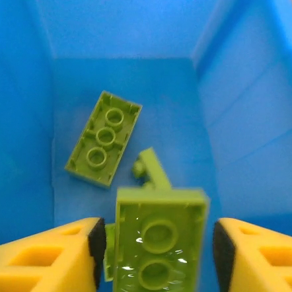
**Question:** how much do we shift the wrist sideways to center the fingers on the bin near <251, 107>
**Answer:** Right: 0.057 metres.

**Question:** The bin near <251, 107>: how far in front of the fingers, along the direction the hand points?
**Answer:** 0.082 metres.

